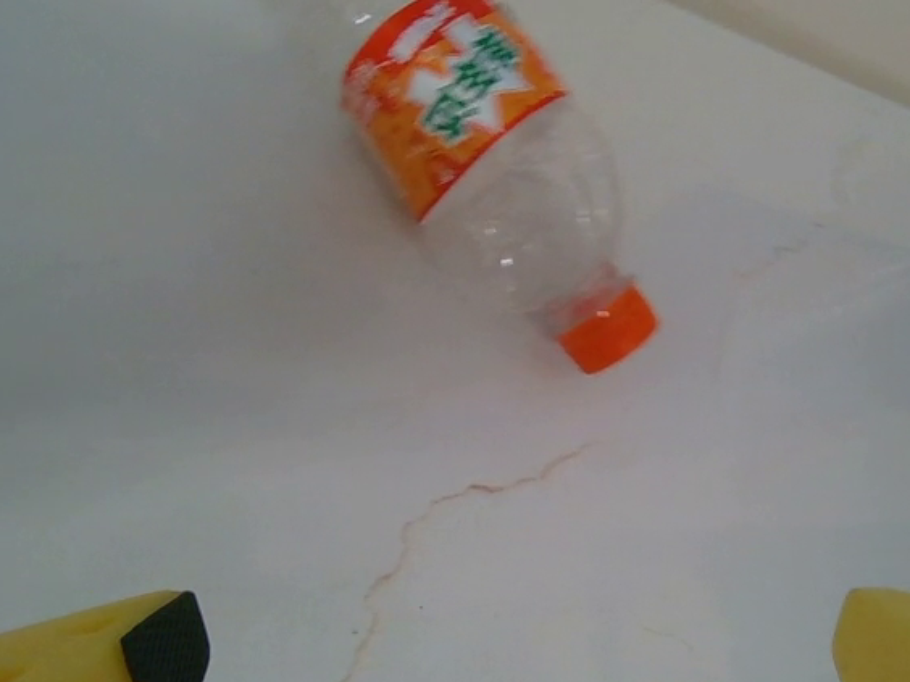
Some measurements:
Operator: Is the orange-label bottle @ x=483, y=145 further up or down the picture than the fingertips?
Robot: up
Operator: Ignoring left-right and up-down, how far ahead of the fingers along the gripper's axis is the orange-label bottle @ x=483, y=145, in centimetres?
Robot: 10 centimetres
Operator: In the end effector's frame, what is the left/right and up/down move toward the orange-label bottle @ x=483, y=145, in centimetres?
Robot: left 1 centimetre and up 6 centimetres
